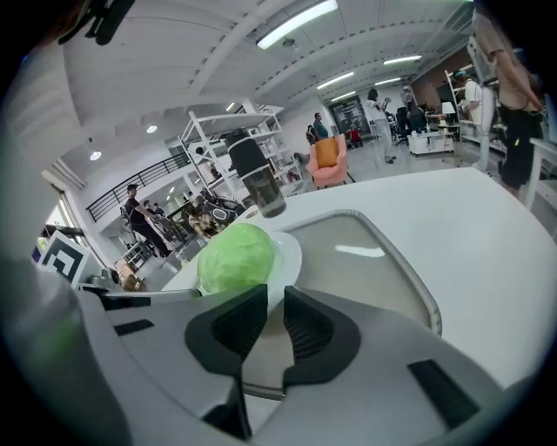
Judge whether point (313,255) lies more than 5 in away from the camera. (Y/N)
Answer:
Y
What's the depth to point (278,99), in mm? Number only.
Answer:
3540
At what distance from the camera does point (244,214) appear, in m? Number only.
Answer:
0.540
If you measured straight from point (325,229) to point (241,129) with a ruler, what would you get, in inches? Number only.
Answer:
12.0
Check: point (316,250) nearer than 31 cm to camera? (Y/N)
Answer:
Y
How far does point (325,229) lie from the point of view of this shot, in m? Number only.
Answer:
0.227
